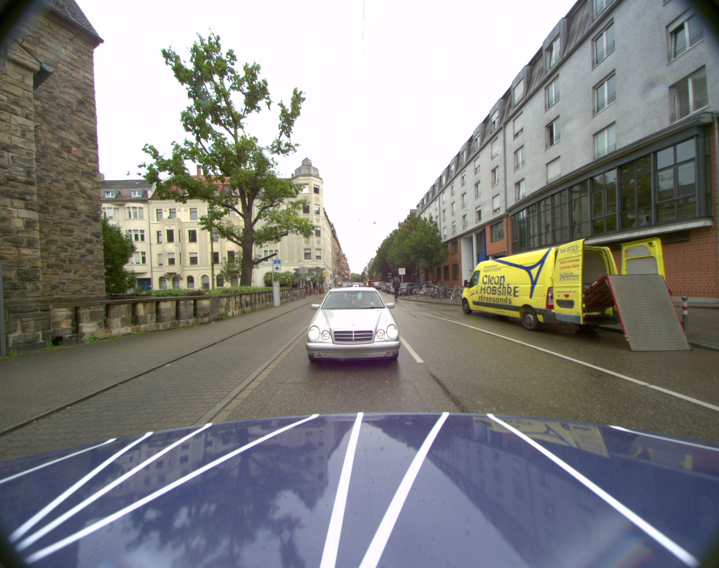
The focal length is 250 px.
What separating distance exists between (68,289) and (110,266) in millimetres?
4451

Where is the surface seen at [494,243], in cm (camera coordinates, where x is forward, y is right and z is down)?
(2572, 1363, -446)

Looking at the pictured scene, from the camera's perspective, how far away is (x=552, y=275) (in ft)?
22.4

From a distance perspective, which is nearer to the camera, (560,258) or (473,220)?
(560,258)

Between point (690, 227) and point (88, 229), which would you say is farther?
point (690, 227)

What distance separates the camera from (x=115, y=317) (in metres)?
7.18

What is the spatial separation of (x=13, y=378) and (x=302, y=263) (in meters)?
35.9

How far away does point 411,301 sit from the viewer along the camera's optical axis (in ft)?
69.9

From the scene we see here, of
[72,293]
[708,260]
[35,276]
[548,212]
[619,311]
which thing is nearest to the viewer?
[619,311]

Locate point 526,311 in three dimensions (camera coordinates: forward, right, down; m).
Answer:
(8.07, 5.30, 0.80)

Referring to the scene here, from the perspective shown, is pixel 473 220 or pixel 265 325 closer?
pixel 265 325

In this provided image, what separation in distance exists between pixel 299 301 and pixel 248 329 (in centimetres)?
1349

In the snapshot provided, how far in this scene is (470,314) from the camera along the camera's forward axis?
11.7 m

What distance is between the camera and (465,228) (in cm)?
3285

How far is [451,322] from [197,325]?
9.75 metres

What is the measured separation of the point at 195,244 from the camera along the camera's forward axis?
40.3 meters

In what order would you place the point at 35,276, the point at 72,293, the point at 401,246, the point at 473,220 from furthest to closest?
the point at 401,246
the point at 473,220
the point at 72,293
the point at 35,276

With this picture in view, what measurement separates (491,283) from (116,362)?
11.4m

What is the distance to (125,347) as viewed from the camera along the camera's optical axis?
6.79m

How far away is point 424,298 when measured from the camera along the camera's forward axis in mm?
20984

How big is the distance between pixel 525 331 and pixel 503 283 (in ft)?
6.10

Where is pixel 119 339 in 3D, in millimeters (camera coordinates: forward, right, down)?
(7250, -6919, 1523)

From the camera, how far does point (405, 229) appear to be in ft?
138
